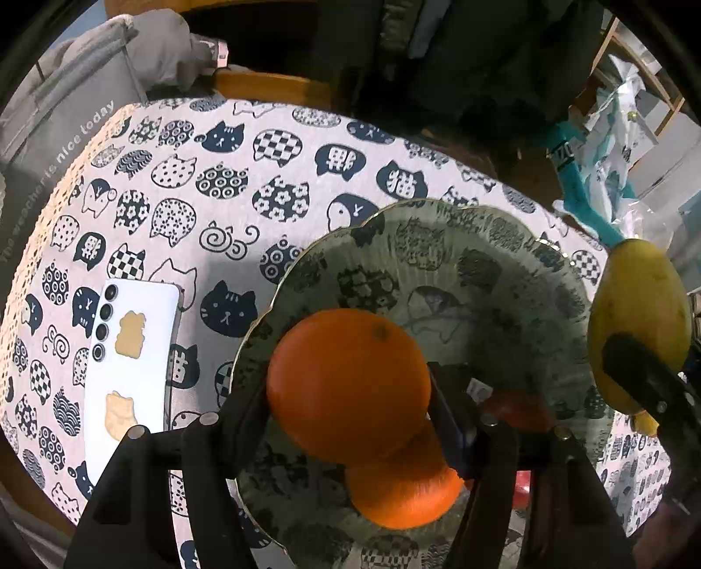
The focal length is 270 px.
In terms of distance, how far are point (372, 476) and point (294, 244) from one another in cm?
14.5

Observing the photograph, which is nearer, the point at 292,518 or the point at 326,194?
the point at 292,518

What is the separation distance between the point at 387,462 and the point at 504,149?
0.684m

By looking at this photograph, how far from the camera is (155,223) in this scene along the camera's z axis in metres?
0.161

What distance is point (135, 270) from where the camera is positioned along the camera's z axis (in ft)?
0.497

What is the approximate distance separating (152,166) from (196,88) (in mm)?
496

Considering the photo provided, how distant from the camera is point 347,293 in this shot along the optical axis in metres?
0.174

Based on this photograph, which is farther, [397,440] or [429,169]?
[429,169]

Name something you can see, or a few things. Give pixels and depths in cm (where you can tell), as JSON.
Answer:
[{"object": "red apple", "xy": [518, 409], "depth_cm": 13.6}, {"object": "cat-print tablecloth", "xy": [184, 197], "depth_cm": 16.8}, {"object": "clear scalloped glass plate", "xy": [460, 262]}, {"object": "white phone", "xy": [131, 367], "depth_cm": 12.6}]

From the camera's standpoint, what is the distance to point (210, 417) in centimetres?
7.3

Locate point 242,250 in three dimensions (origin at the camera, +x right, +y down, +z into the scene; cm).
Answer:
(-7.2, -3.1, 17.0)

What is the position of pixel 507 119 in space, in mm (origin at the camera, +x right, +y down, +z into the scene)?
(305, -337, 366)

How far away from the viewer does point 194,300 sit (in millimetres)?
158

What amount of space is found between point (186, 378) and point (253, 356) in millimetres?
71

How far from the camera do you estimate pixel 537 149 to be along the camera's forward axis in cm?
38.2

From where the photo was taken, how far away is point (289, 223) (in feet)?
0.580

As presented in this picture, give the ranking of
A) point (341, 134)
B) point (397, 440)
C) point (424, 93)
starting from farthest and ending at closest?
1. point (424, 93)
2. point (341, 134)
3. point (397, 440)

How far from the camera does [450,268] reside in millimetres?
184
